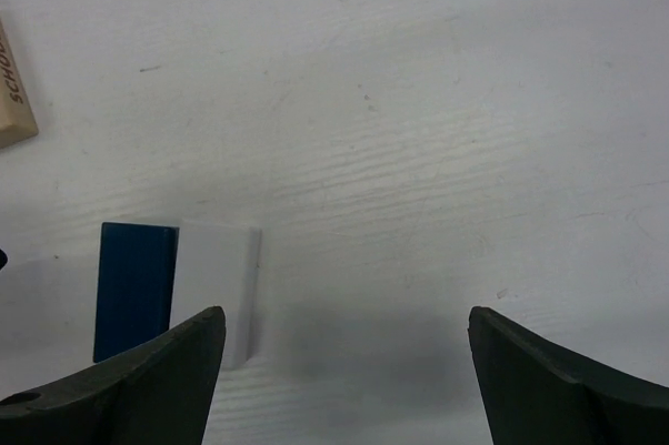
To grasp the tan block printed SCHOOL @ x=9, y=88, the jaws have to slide left.
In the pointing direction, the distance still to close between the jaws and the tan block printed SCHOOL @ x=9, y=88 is 8.6 centimeters.
